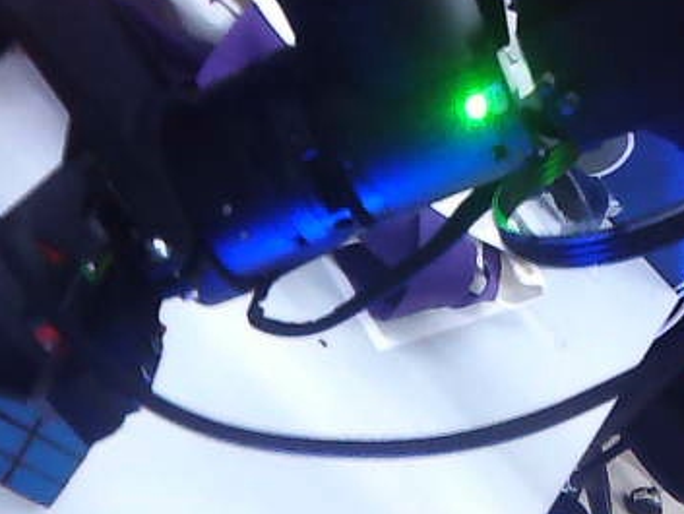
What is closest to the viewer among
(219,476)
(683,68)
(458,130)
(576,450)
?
(683,68)

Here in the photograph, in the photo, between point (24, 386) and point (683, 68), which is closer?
point (683, 68)

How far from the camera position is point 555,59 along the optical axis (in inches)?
7.64

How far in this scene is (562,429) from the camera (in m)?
0.52

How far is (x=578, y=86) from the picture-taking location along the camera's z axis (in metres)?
0.19

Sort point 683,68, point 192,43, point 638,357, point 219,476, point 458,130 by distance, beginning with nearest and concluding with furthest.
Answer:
point 683,68
point 458,130
point 219,476
point 192,43
point 638,357

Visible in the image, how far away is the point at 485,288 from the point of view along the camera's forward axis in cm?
48.7

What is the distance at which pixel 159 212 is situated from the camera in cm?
23.2

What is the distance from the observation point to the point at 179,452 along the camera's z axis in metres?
0.35

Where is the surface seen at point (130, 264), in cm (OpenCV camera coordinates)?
(-5.6, 0.2, 23.2)

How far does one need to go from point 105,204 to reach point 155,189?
0.02 m

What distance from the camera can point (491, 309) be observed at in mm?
548

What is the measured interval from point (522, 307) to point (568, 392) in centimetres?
6.2

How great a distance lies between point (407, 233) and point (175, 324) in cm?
13.4

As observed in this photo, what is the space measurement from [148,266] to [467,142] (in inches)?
3.52

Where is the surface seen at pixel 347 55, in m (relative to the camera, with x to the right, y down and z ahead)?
(0.001, -0.046, 0.207)

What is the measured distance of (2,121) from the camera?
405 mm

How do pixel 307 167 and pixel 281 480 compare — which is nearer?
pixel 307 167

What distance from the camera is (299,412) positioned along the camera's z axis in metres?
0.41

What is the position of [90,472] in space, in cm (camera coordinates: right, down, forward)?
(-9.6, 8.2, 32.5)

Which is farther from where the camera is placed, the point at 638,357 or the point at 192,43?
the point at 638,357

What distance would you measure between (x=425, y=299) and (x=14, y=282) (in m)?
0.28

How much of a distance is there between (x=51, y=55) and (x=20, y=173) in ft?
0.61
